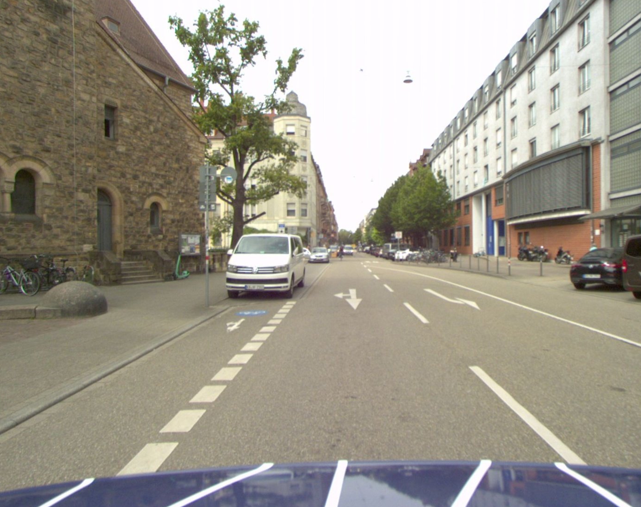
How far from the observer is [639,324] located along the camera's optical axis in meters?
8.81

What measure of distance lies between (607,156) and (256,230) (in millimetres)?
41510

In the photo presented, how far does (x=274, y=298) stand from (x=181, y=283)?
18.9 feet

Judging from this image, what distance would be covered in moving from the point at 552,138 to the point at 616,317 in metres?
23.7

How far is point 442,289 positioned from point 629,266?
624cm

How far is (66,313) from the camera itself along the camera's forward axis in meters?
9.06

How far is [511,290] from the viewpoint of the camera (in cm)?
1582

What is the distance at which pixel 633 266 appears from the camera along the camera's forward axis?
1084 cm

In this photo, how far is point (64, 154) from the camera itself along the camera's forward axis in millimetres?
14661

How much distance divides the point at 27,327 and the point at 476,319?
9.36 meters

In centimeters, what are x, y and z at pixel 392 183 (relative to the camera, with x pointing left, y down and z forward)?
(-1315, -1264, 7567)

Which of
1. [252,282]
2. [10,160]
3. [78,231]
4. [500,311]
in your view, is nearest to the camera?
[500,311]

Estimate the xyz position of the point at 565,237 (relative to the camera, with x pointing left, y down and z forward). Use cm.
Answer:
(-1645, -105, 2744)

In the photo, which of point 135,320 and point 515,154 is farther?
point 515,154

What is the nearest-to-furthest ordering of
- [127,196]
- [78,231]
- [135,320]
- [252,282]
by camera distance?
[135,320], [252,282], [78,231], [127,196]

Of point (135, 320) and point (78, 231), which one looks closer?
point (135, 320)

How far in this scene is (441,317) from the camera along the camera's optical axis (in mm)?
9574

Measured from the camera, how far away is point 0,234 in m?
13.0

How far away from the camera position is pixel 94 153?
15.5 meters

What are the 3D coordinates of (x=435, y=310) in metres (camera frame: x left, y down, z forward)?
(-2.99, 1.45, 10.73)

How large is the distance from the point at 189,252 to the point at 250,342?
13799mm

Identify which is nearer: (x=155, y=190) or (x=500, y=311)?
(x=500, y=311)

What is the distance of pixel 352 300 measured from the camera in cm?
1284
